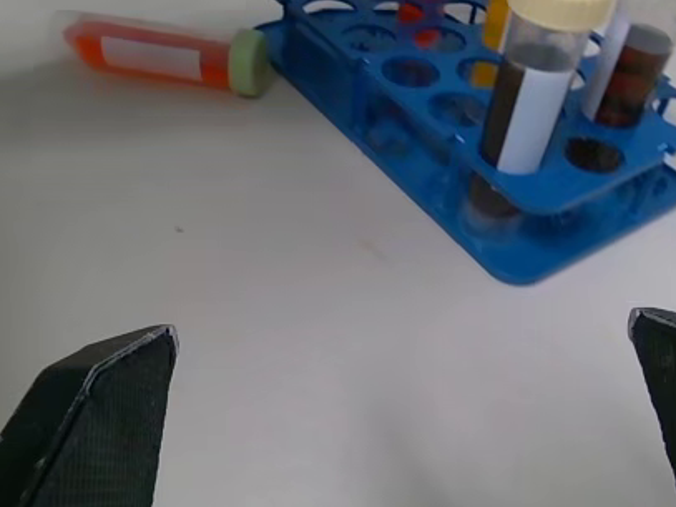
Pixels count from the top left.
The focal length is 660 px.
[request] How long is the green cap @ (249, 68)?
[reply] 34 millimeters
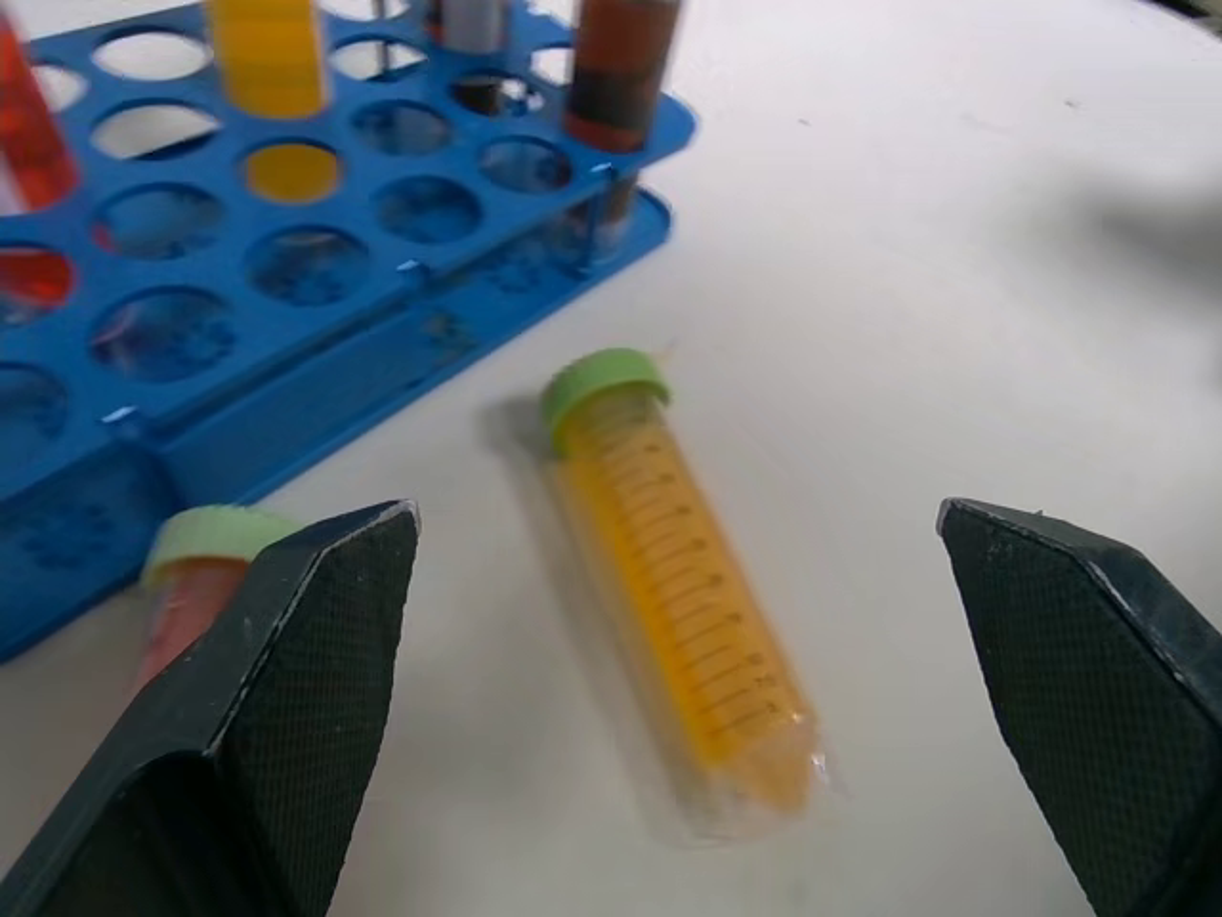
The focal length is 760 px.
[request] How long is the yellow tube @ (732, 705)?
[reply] 117 millimeters
